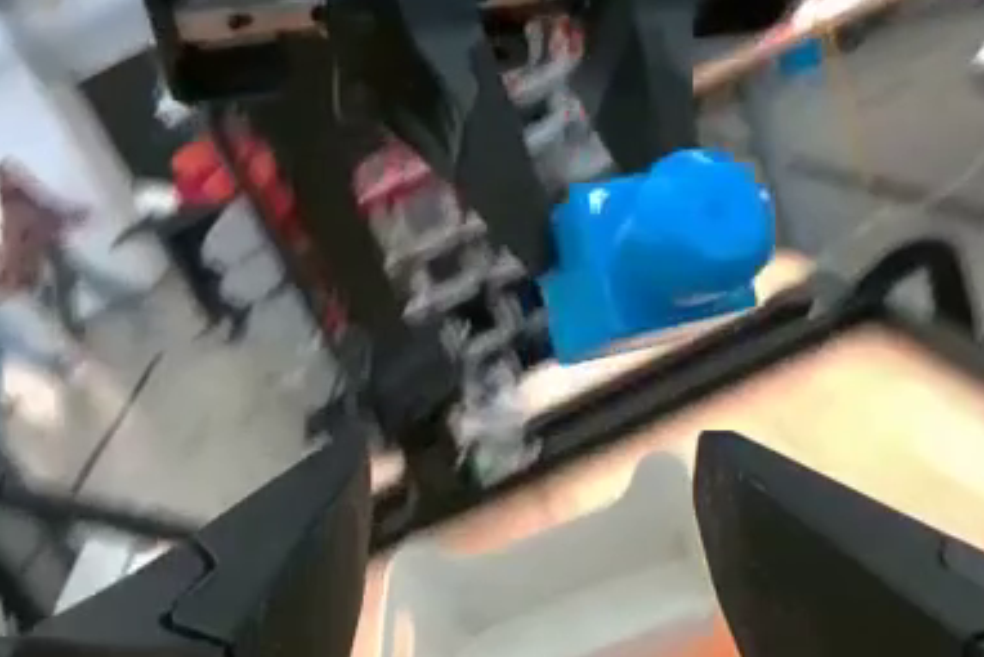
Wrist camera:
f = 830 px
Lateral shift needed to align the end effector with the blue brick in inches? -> right by 1 inch
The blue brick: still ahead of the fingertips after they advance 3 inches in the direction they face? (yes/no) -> no
